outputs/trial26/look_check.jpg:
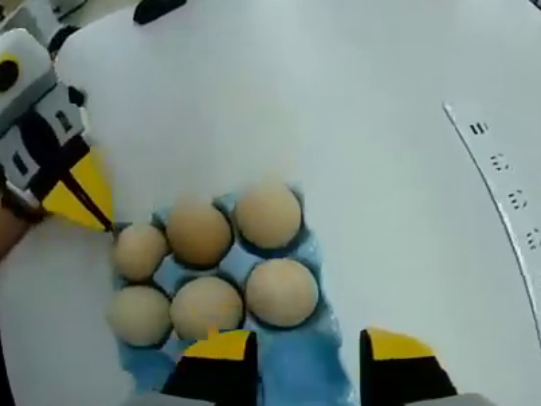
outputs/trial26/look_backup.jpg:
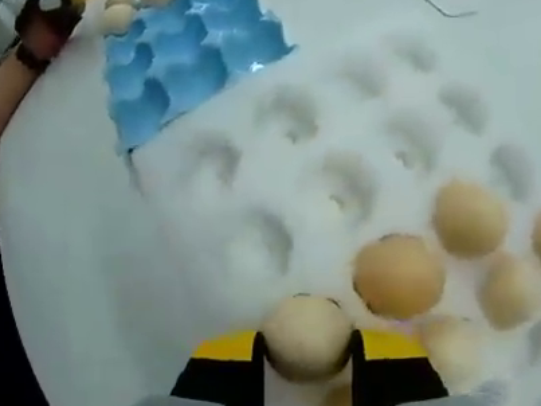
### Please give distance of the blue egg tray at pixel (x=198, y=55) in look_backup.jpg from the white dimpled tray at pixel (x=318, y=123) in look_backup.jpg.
11.0 centimetres

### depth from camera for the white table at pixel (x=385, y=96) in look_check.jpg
25.5 centimetres

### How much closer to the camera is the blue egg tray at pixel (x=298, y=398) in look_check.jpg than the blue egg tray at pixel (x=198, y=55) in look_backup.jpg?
4.9 centimetres

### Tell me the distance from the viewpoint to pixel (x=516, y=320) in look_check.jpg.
15.3 centimetres

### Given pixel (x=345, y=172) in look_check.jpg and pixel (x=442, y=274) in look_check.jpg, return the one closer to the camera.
Pixel (x=442, y=274) in look_check.jpg

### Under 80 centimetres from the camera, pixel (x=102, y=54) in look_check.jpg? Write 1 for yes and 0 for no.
1

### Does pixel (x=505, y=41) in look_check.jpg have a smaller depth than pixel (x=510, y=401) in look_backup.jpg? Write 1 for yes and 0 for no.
0

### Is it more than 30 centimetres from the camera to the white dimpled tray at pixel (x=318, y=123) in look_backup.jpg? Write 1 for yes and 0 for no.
0

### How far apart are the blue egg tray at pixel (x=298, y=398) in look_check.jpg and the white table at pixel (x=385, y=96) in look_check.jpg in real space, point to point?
27.3 centimetres

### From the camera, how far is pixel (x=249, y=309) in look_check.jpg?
15.7 centimetres

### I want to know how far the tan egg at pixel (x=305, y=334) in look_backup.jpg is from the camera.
10.0 centimetres

